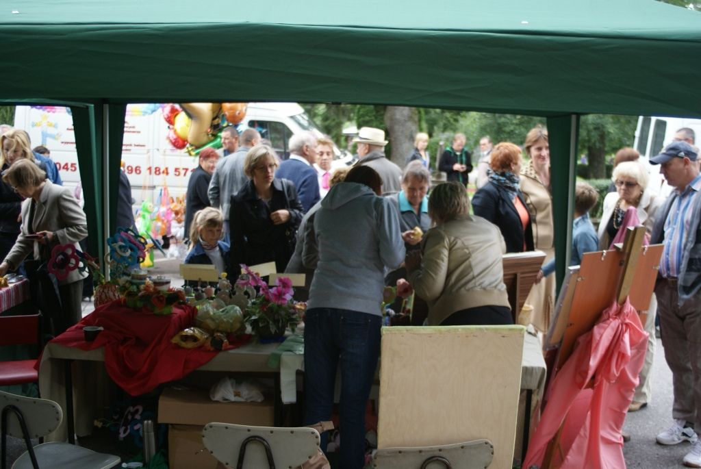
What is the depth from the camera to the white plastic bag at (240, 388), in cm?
356.1
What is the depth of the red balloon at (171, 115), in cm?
875.0
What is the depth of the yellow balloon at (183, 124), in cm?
871.9
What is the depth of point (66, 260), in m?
4.008
